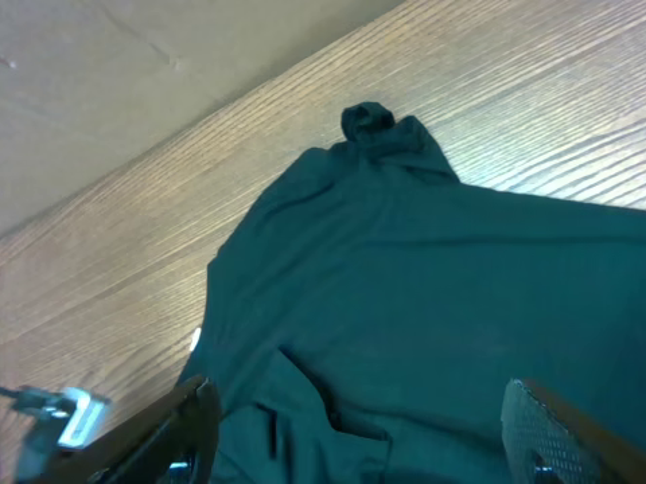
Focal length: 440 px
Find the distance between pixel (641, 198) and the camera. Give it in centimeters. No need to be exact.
35 cm

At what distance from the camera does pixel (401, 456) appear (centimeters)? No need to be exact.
38 cm

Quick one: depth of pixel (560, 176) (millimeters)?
379 mm

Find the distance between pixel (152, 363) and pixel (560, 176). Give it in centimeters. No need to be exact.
48 cm

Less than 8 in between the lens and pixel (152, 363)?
No

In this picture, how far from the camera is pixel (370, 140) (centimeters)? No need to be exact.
44 cm

